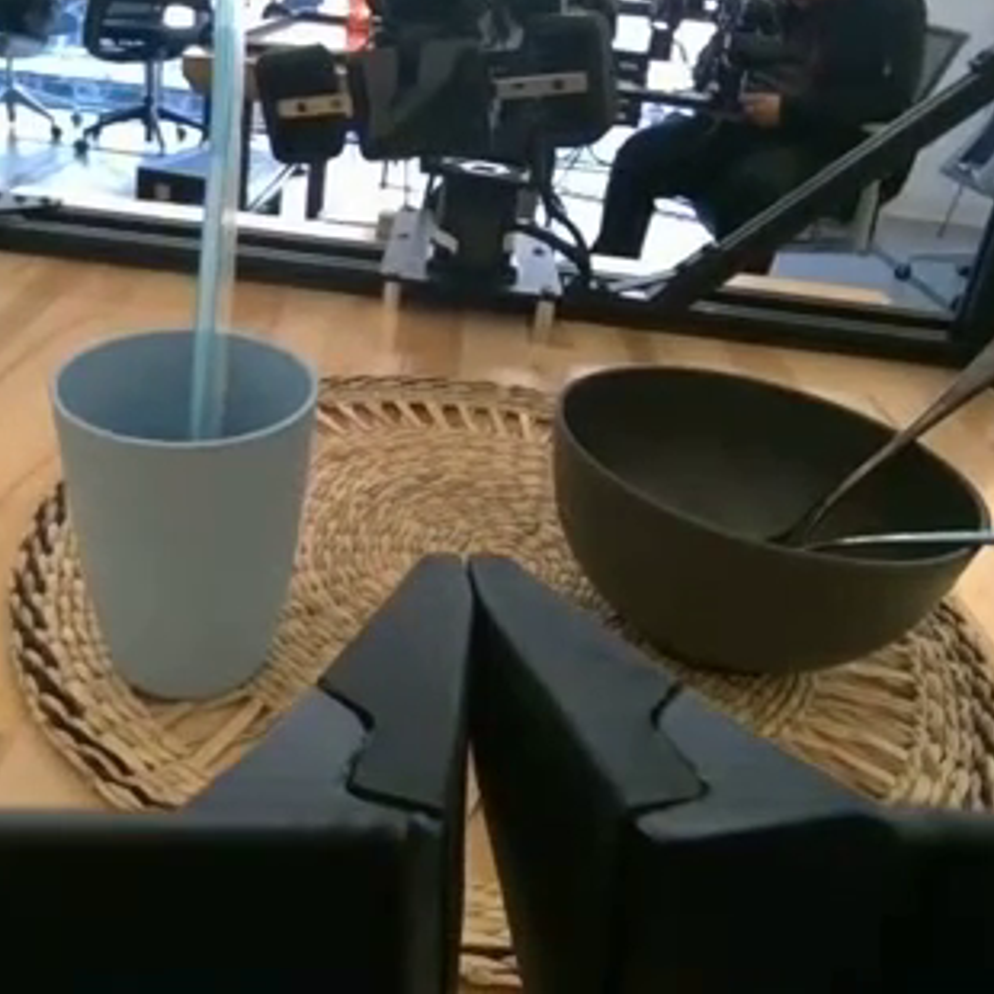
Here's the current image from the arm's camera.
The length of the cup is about 11.9 cm.
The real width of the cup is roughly 6.7 cm.
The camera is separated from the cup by 29.0 cm.
